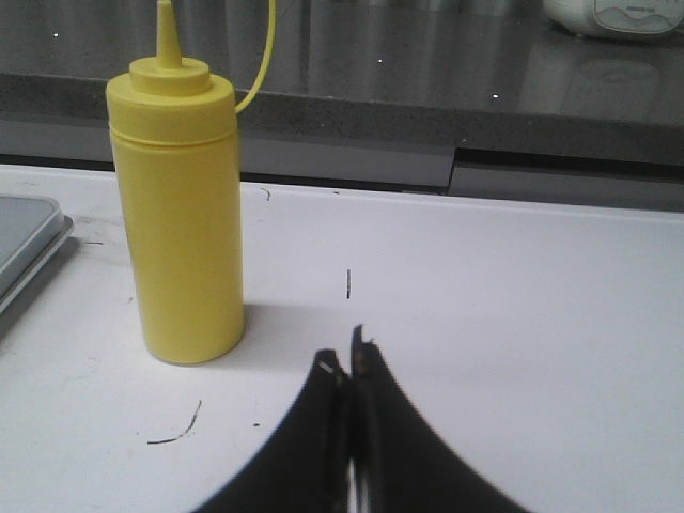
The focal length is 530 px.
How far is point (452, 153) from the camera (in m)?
0.529
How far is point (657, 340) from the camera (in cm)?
37.6
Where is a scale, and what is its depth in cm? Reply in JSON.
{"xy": [27, 241], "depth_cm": 35.9}
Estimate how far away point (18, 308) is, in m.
0.355
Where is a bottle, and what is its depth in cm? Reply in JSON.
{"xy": [183, 208], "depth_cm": 26.5}
